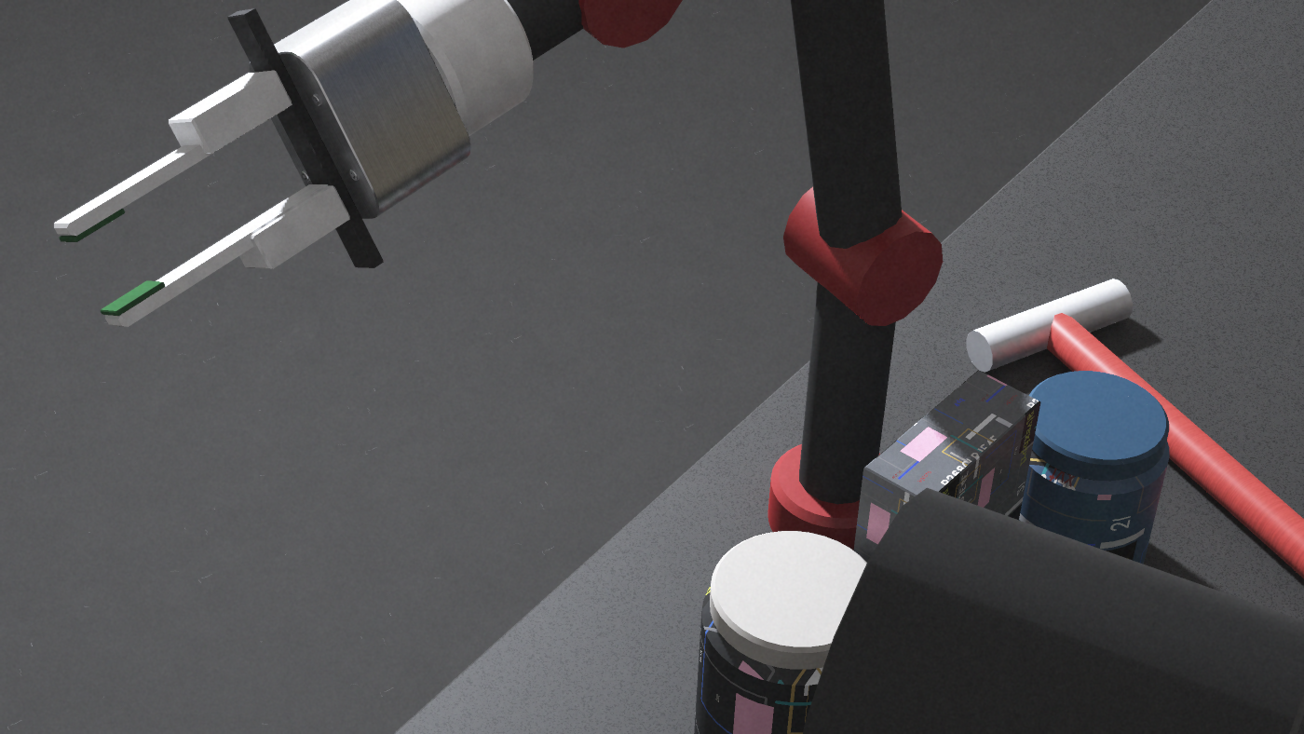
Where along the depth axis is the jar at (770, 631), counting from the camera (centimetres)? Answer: Approximately 101.1cm.
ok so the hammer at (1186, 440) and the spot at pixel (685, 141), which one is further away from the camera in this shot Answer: The spot at pixel (685, 141), I'd say.
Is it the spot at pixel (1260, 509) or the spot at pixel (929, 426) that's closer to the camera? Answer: That would be the spot at pixel (929, 426).
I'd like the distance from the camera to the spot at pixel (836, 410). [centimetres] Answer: That's 115.8cm.
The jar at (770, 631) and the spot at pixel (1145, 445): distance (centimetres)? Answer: My estimate is 25.5cm.
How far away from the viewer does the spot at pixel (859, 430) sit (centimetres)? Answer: About 116.7cm from the camera.
